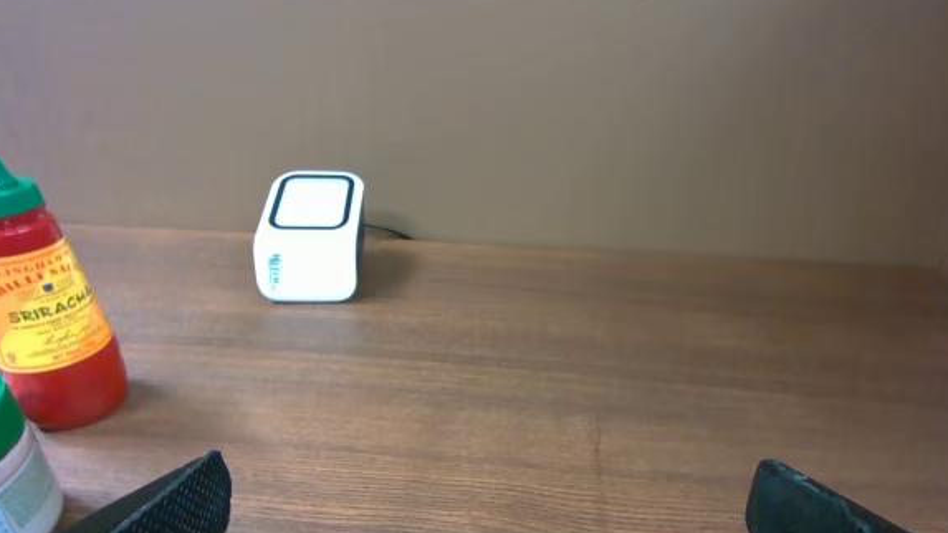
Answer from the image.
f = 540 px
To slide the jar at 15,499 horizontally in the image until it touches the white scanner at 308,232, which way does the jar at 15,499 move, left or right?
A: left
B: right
B

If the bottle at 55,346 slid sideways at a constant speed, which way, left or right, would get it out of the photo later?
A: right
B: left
A

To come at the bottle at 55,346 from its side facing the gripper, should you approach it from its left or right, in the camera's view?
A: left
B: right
B

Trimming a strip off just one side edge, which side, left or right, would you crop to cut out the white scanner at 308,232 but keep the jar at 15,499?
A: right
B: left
A

